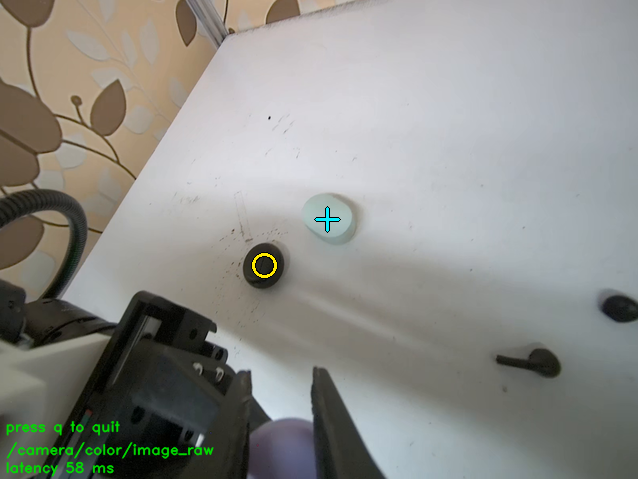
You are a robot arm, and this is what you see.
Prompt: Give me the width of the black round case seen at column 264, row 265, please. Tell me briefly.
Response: Around 48 millimetres across.

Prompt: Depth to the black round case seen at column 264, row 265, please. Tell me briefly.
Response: The camera is 292 millimetres from the black round case seen at column 264, row 265.

